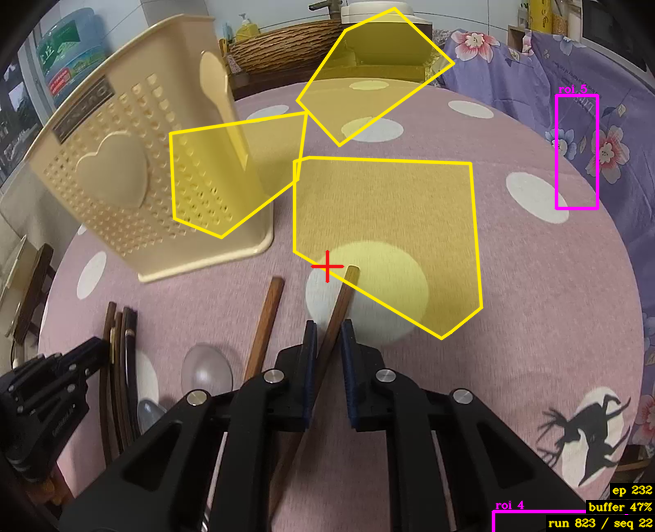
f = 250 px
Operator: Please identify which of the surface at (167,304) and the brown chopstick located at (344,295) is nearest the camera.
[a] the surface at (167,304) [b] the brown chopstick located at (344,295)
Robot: b
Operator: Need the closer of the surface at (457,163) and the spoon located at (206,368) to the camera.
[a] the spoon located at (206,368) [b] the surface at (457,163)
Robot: a
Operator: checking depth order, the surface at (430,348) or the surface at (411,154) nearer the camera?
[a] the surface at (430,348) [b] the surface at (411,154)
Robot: a
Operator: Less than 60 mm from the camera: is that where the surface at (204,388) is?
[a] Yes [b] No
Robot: b
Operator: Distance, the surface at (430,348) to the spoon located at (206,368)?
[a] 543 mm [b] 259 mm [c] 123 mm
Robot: c
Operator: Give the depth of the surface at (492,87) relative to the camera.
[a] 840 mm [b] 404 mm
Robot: b
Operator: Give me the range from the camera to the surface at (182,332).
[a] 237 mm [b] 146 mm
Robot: b
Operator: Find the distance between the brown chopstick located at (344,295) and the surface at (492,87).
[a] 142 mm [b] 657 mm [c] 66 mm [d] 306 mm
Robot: b
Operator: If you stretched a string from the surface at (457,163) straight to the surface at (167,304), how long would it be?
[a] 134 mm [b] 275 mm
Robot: b
